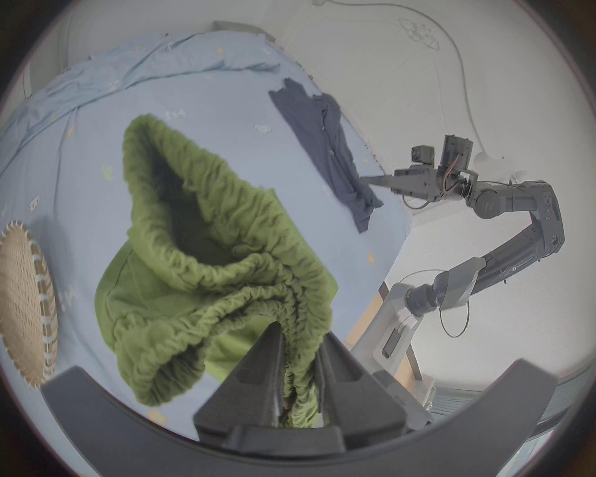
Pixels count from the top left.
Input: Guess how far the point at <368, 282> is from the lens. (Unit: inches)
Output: Close to 16.8 in.
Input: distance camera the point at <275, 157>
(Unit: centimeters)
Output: It's about 37.7 cm away.
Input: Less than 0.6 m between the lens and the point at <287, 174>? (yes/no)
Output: yes
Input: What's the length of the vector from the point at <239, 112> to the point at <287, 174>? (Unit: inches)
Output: Roughly 9.2 in.
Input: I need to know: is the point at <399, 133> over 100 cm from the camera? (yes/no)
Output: no
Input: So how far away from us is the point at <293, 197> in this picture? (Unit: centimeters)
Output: Depth: 37.0 cm.
